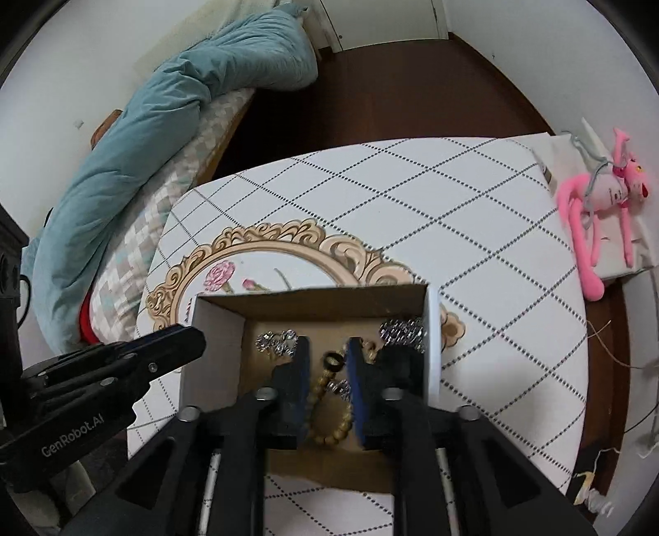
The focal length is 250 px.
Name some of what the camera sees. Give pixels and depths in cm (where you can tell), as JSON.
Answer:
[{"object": "white table", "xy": [474, 231], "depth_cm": 19.8}, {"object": "shallow cardboard box", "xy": [214, 334], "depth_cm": 20.0}, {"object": "teal duvet", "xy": [165, 136], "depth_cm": 37.9}, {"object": "dark ring", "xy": [333, 361]}, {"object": "pink plush toy", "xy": [597, 198]}, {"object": "wooden bead bracelet", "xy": [330, 417]}]

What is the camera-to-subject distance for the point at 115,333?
0.32 meters

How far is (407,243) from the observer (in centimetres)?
21.7

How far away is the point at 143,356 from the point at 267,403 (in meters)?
0.07

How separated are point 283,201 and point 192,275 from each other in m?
0.15

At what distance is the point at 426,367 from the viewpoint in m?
0.13

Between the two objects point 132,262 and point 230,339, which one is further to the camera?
point 132,262

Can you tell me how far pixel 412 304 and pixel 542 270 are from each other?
0.13 meters

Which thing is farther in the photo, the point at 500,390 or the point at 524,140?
the point at 524,140

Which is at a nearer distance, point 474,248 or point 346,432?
point 346,432

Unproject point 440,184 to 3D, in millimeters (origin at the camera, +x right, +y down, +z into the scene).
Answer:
(114, -96, 225)

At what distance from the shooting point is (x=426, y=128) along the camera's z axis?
823 millimetres

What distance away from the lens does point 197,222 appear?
1.099 ft

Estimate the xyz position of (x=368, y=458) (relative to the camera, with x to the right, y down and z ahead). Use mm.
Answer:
(30, 131, 151)

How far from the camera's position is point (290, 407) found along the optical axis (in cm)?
7.1

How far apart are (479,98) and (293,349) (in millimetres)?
1303

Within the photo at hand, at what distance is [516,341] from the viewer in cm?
15.5

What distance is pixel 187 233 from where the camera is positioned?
336 millimetres
